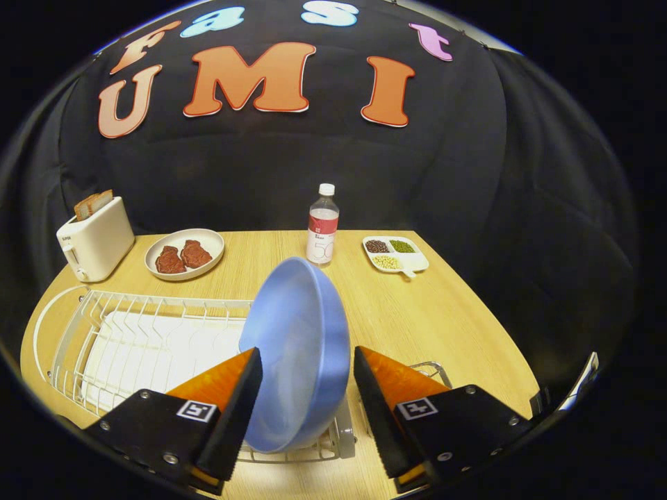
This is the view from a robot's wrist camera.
So how far is the bottle located at (323, 224) from the counter located at (445, 312)? I need it in millimeters. A rough figure will do. Write numbers in words.
three hundred thirteen millimetres
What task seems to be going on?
handling a bowl at a dish rack
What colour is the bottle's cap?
The bottle's cap is white.
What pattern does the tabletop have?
wood grain
Taking the square black-and-white marker located at (196, 410) as the closer one, how much farther is the bottle located at (323, 224)? I need it in millimeters. A rough figure will do. Write numbers in words.
three hundred seventy-four millimetres
does the surface at (155, 239) exceed 1000 millimetres in distance from the camera
no
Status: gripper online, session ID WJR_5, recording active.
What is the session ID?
WJR_5
How far away from the viewer does the dish rack located at (133, 340) sit? I need it in millimeters. A rough figure will do. Write numbers in words.
two hundred twenty-one millimetres
